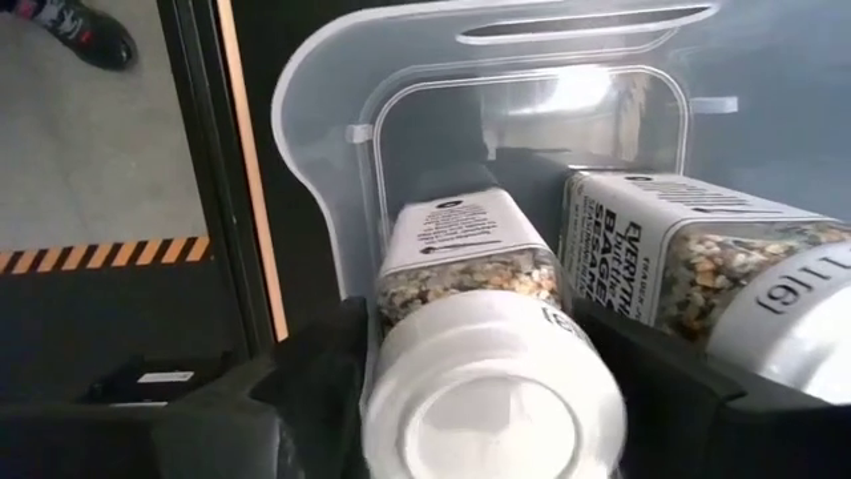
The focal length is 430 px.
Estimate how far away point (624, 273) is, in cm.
12.0
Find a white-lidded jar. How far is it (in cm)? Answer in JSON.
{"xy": [495, 406], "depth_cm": 7.0}
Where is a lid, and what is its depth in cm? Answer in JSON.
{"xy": [781, 333], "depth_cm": 7.1}
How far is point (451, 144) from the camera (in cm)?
17.1
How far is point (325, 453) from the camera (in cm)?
7.9
